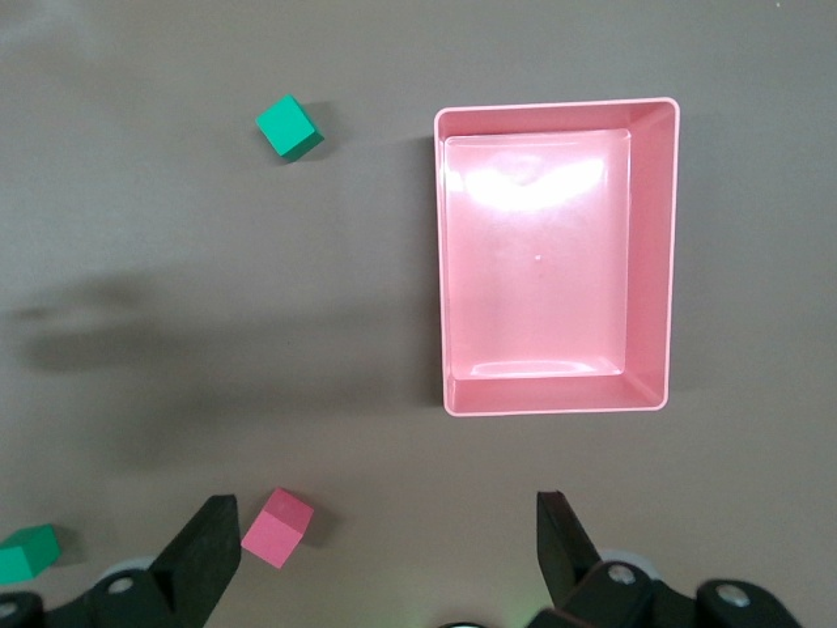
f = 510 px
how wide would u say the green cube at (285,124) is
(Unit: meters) 0.050 m
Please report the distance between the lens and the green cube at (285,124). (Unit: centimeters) 55.1 cm
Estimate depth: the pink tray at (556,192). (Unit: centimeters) 60.1 cm
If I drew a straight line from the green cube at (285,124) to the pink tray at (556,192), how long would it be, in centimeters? 31.9 cm
